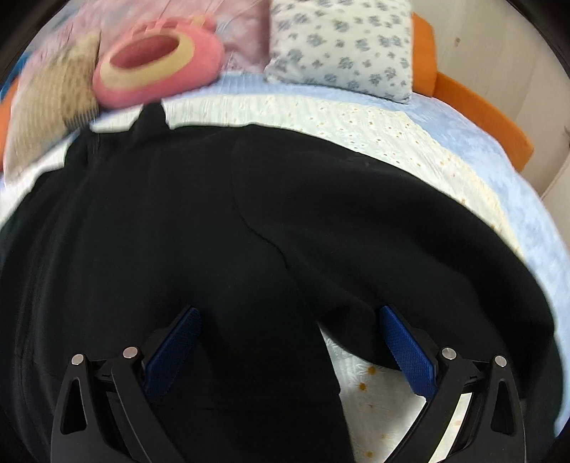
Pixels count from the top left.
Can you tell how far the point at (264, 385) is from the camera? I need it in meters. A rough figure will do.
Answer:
0.09m
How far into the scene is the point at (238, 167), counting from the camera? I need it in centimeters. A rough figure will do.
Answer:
16cm
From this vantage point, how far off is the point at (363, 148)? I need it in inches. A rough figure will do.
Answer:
9in
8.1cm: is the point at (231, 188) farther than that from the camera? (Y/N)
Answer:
Y
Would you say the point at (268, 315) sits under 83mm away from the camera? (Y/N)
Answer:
N
